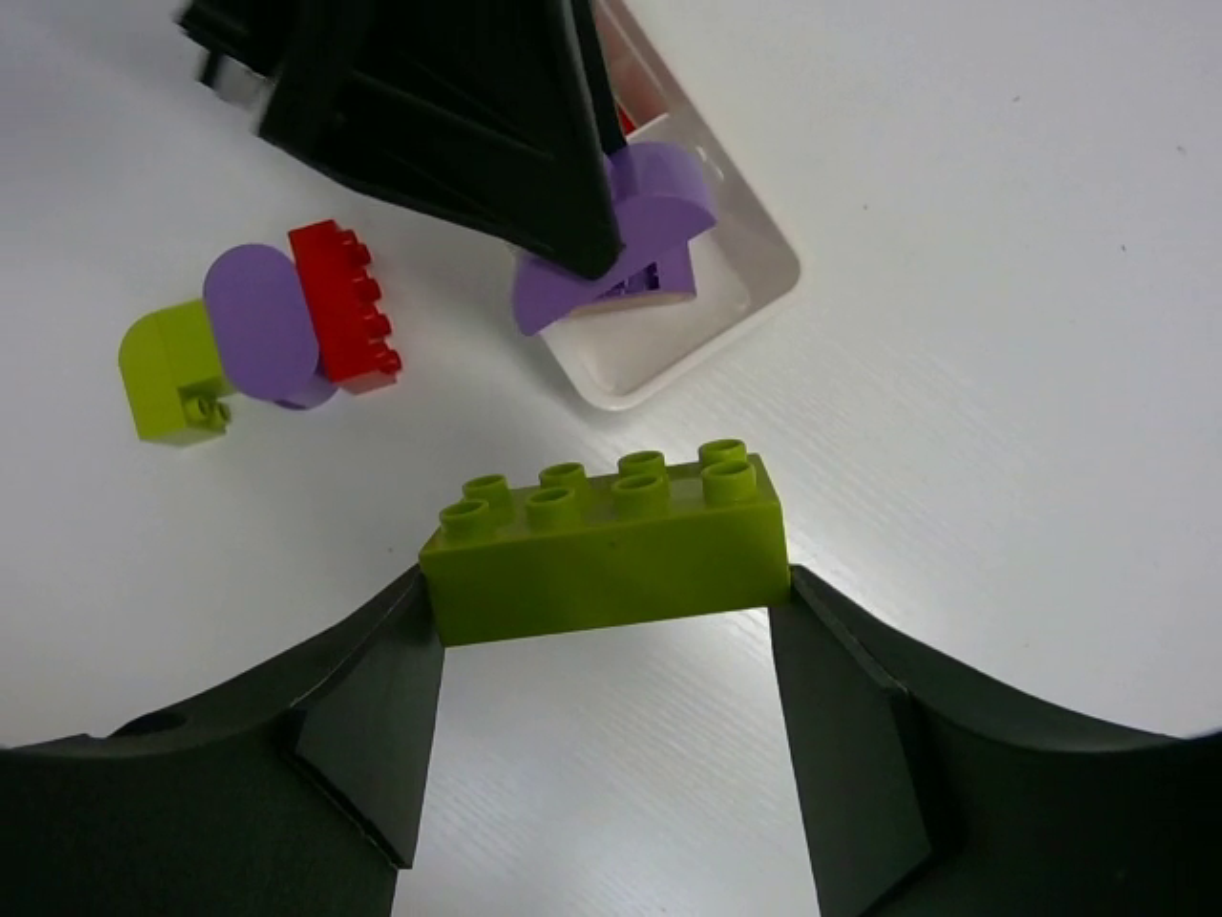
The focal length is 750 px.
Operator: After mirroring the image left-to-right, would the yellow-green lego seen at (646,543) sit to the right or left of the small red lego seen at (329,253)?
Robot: left
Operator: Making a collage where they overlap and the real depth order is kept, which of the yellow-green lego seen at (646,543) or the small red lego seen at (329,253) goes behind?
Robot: the small red lego
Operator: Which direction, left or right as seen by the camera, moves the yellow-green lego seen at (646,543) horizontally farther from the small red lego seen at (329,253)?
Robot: right
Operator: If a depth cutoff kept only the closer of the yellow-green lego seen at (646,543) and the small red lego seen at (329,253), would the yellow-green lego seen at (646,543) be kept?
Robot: yes
